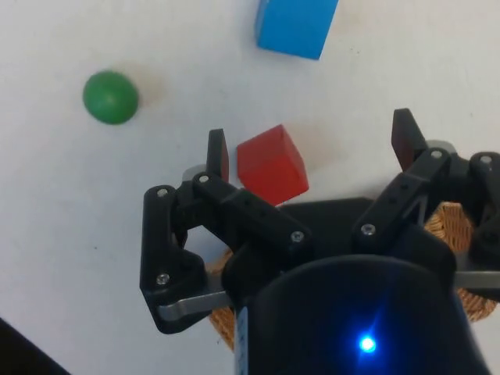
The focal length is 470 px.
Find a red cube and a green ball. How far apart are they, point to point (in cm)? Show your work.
Red cube: at (271, 169), depth: about 41.5 cm
Green ball: at (110, 95), depth: about 38.0 cm
Difference in the image plane: about 14.1 cm
Depth difference = 41.5 - 38.0 = 3.5 cm
Distance = sqrt(difference in the image plane^2 + depth difference^2) = sqrt(14.1^2 + 3.5^2) = 14.5 cm
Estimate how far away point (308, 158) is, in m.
0.468
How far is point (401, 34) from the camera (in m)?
0.395
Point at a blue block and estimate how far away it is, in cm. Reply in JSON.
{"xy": [291, 26], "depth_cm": 33.4}
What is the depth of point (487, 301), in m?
0.517
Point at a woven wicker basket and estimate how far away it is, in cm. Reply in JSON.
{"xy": [450, 226], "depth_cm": 50.2}
